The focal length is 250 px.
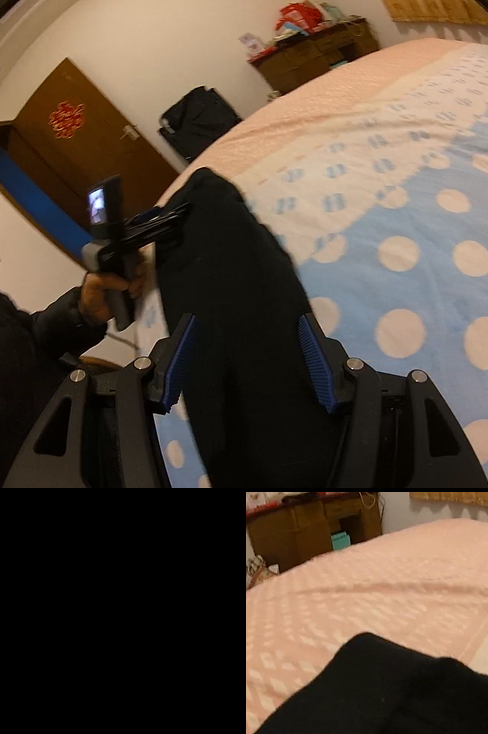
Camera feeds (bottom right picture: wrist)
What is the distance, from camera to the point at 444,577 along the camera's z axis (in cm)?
35.2

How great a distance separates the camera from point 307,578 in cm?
37.3

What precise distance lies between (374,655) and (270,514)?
5.767ft

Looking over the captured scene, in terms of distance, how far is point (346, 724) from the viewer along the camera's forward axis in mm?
107

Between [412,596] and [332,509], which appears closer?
[412,596]

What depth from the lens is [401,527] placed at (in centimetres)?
235.0

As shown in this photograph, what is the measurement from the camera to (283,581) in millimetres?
394

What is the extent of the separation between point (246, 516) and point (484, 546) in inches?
66.73

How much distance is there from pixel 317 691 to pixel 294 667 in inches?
2.43

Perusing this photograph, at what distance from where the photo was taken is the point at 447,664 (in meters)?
0.136

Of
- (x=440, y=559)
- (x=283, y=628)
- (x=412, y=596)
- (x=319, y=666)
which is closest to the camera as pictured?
(x=319, y=666)

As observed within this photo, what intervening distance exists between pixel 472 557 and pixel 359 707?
0.458 meters

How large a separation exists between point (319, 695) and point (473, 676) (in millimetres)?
87

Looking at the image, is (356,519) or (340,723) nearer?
(340,723)

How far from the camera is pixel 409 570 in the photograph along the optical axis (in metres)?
0.380

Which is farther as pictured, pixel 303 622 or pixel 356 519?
pixel 356 519

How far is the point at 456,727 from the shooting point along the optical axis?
0.353 ft

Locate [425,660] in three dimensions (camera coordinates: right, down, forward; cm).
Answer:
(3.4, 2.6, 14.0)

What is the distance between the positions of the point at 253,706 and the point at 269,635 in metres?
0.097

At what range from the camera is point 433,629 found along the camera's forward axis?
23.0cm

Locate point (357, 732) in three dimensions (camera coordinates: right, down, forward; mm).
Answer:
(-4, 53, 103)

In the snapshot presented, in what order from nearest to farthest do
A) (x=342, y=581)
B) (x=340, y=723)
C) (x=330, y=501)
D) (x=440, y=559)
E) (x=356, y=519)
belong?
(x=340, y=723) → (x=342, y=581) → (x=440, y=559) → (x=330, y=501) → (x=356, y=519)

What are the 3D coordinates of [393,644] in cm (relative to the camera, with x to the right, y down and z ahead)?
(1.7, 2.0, 15.7)
